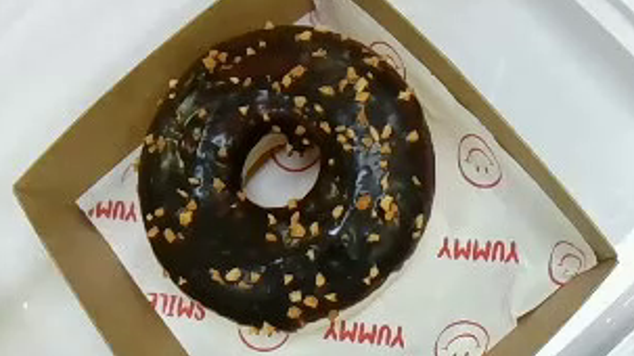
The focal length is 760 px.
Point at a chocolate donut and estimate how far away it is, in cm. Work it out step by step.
Position in the image: (287, 264)
Edges: (165, 271), (402, 81)
Span in the image = sqrt((402 - 165)^2 + (271 - 81)^2) = 304 px
Physical span: about 9.1 cm
Distance = focal length * physical span / span in the image = 760 * 9.1 / 304 = 22.8 cm
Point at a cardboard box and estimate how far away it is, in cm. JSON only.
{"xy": [107, 132], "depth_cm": 24.5}
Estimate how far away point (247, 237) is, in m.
0.217
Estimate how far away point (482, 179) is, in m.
0.236
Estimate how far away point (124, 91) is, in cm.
23.7
